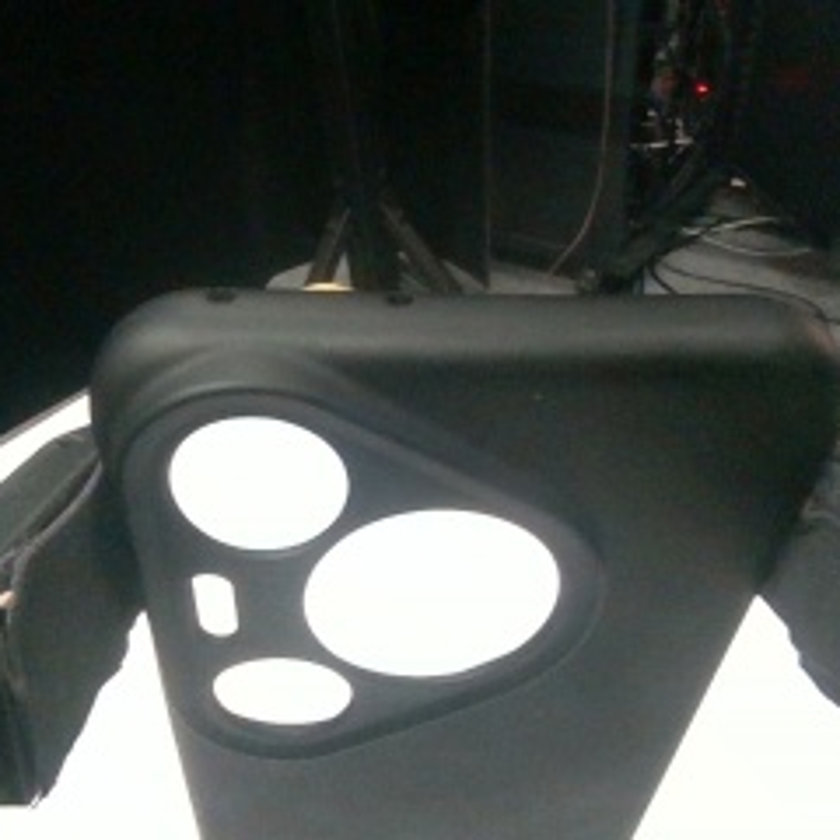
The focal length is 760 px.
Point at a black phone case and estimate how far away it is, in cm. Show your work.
Pixel: (456, 579)
Edge pixels: (141, 565), (768, 565)
Size in the image = 768 - 141 = 627 px
Real size ~ 6.9 cm
Depth = focal length * real size / size in the image = 760 * 6.9 / 627 = 8.4 cm
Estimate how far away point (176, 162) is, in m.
1.263
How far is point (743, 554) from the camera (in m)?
0.083
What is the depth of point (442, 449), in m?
0.075
